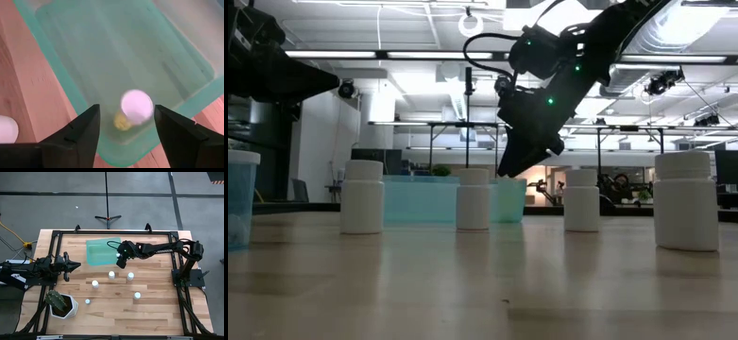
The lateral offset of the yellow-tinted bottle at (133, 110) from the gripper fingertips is 0.3 cm to the right.
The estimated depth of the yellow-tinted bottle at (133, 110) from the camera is 11.3 cm.
